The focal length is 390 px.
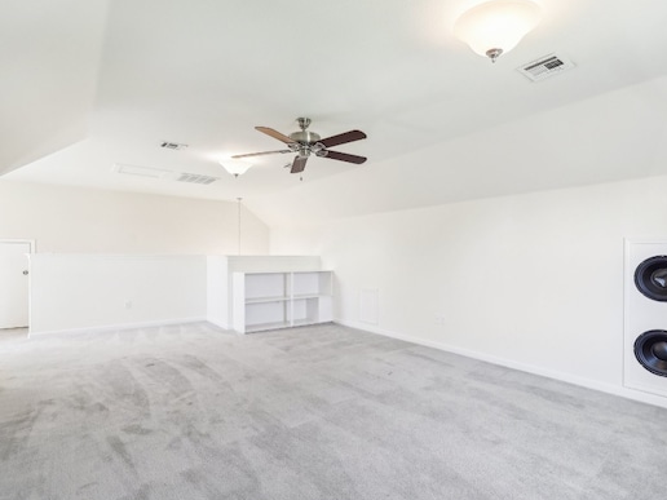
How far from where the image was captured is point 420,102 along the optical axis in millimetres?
3227

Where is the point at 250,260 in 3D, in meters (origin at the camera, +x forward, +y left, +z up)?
(7.34, 1.55, -0.20)

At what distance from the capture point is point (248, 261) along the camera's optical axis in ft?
24.1

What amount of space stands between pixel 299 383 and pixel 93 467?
1.98 meters

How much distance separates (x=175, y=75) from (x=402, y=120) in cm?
198

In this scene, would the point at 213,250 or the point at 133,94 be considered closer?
the point at 133,94

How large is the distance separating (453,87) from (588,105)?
1.22m

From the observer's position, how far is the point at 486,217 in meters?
4.97

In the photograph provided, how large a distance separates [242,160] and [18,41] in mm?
2857

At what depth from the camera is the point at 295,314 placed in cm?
779

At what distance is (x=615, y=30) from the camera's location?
6.97 feet

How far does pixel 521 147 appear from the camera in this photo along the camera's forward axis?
3.88 m

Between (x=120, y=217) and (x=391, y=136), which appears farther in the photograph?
(x=120, y=217)

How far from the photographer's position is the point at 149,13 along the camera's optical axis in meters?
2.12

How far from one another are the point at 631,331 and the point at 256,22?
13.6 feet

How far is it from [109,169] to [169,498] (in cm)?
513

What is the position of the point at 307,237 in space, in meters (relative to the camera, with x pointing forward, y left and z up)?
(8.48, 0.56, 0.28)

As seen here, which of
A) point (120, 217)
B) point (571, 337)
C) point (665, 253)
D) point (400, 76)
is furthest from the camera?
point (120, 217)

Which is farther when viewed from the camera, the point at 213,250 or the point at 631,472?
the point at 213,250

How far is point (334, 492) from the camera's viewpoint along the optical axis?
2.24 meters

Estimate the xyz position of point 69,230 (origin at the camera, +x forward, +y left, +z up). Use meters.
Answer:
(7.46, 4.92, 0.36)

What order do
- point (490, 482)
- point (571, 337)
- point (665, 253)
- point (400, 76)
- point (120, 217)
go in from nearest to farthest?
point (490, 482) → point (400, 76) → point (665, 253) → point (571, 337) → point (120, 217)

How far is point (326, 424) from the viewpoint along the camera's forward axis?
3151 mm
